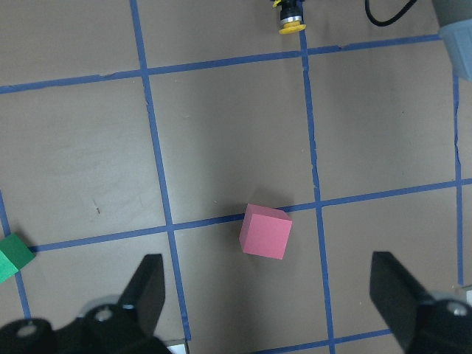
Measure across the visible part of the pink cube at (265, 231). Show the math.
Real span ≈ 6.9 cm
Endpoints: (242, 226), (287, 237)
Span in the image = sqrt((287 - 242)^2 + (237 - 226)^2) = 46 px
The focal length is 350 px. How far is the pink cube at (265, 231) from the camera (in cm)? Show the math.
Distance = focal length * real span / span in the image = 350 * 6.9 / 46 = 52.5 cm
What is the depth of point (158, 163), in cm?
51.6
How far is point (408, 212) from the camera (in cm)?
56.9
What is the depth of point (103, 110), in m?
0.497
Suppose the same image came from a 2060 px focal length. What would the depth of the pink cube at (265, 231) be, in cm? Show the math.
Distance = focal length * real span / span in the image = 2060 * 6.9 / 46 = 309.0 cm
